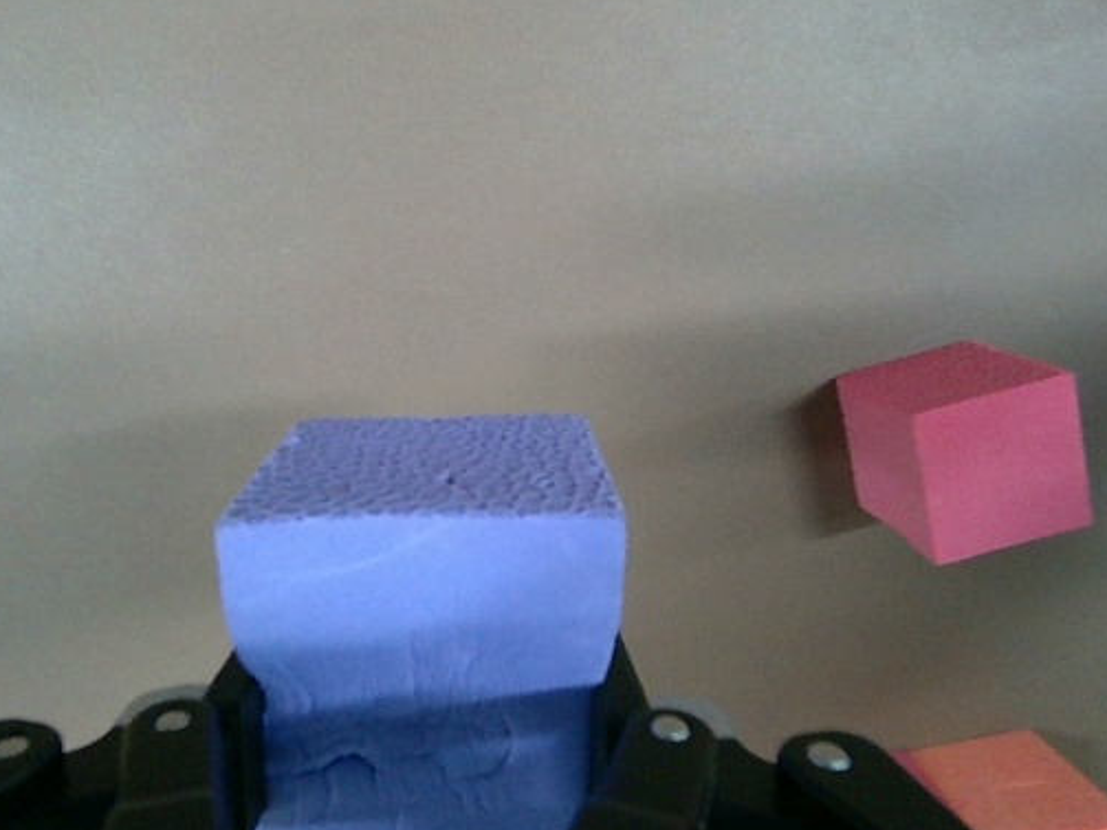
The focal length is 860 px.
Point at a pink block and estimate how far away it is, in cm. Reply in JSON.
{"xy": [965, 443], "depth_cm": 29.9}
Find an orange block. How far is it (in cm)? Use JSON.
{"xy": [1048, 822], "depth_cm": 33.5}
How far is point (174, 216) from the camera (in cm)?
32.8
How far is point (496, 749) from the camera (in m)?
0.135
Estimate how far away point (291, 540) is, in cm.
12.4
